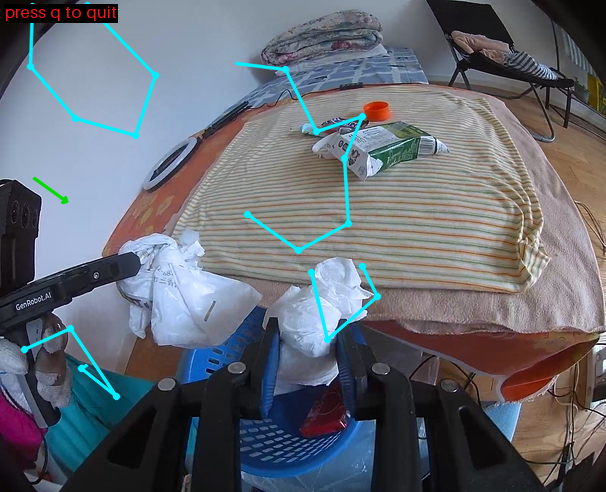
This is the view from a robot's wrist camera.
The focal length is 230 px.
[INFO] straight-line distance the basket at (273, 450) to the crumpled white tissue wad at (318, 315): 28 centimetres
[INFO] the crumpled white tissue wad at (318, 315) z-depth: 11 centimetres
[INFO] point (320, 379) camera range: 11 centimetres
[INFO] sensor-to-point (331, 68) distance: 88 centimetres
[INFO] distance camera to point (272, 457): 22 centimetres
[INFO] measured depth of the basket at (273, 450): 25 centimetres
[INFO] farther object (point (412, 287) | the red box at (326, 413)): the red box at (326, 413)
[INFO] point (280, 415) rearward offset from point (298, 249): 14 centimetres
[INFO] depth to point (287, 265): 24 centimetres
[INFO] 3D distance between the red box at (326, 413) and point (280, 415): 12 centimetres
